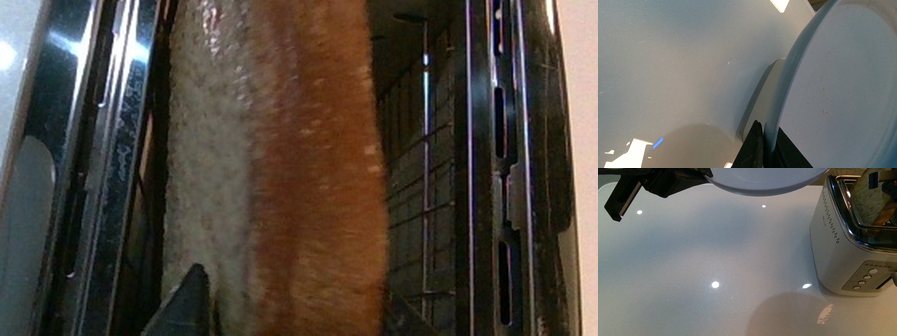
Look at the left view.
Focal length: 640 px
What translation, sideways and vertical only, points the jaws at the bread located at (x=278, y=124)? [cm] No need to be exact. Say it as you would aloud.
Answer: Zero centimetres left, then three centimetres up.
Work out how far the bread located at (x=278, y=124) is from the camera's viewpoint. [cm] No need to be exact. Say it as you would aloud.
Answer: Eight centimetres.
